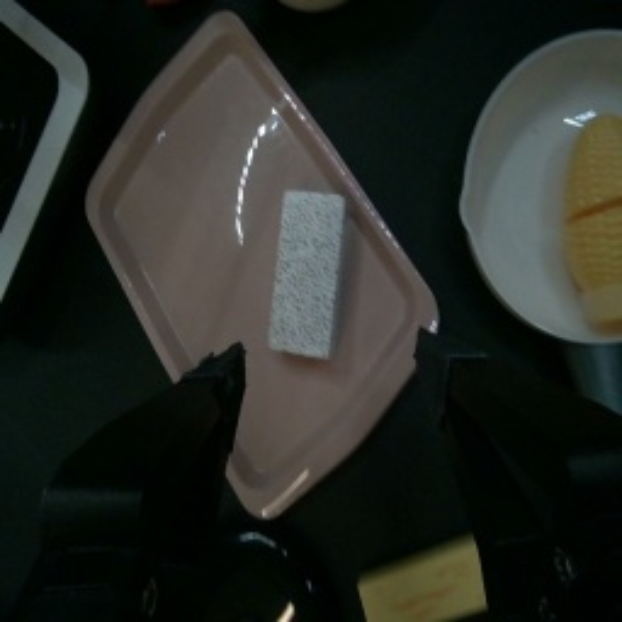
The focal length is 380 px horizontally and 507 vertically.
the spot at pixel (562,278) vs the pink tray seen at (183,183) nearer: the spot at pixel (562,278)
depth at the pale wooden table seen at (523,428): not in view
